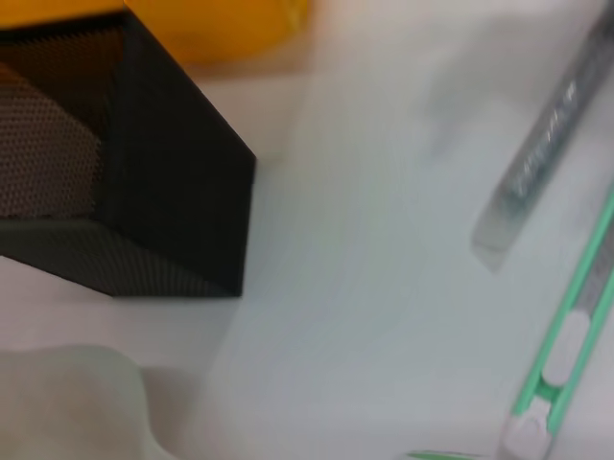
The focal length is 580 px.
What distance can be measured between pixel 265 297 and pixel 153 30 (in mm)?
142

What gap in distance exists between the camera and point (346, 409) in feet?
0.778

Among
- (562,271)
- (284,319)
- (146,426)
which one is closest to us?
(146,426)

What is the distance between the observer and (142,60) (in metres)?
0.192

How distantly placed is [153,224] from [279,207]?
0.293 feet

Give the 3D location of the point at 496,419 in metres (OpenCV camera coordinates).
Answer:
(0.073, 0.070, 0.220)

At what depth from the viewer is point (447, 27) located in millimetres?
280

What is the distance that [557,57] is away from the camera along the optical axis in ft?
0.846

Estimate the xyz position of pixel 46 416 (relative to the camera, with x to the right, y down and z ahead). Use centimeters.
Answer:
(-10.4, 7.6, 24.2)

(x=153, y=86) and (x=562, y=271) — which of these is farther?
(x=562, y=271)

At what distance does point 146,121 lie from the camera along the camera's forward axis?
0.193m

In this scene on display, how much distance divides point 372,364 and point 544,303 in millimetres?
71

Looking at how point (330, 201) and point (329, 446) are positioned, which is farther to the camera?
point (330, 201)

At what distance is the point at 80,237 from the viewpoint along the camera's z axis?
0.186 m

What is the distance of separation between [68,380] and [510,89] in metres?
0.220

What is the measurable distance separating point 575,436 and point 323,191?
0.141 meters

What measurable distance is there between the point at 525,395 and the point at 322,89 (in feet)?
0.547

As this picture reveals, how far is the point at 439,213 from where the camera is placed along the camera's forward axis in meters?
0.252

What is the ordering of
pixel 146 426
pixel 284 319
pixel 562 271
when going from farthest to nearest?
pixel 284 319 → pixel 562 271 → pixel 146 426

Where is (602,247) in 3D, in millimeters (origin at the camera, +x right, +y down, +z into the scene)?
(113, 6, 221)

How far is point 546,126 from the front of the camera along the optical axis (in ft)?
0.775

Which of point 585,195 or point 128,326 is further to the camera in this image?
point 128,326

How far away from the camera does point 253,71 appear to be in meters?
0.306
